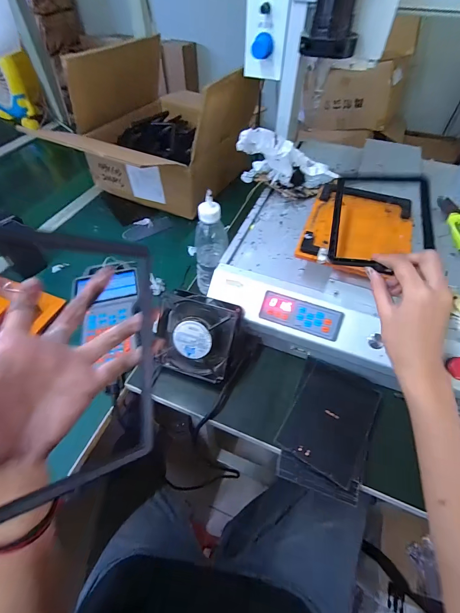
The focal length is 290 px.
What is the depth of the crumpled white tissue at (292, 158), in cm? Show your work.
Edge pixels: (239, 135), (337, 177)
True size ~ 20.3 cm
Size in pixels = sqrt((337 - 239)**2 + (177 - 135)**2) = 107 px
Distance = focal length * true size / size in pixels = 290 * 20.3 / 107 = 55.0 cm
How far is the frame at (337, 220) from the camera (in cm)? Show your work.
Edge pixels: (329, 239), (434, 239)
True size ~ 13.7 cm
Size in pixels = 434 - 329 = 105 px
Distance = focal length * true size / size in pixels = 290 * 13.7 / 105 = 37.8 cm
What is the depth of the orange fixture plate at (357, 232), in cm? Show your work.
Edge pixels: (306, 220), (411, 247)
True size ~ 17.0 cm
Size in pixels = sqrt((411 - 306)**2 + (247 - 220)**2) = 108 px
Distance = focal length * true size / size in pixels = 290 * 17.0 / 108 = 45.6 cm
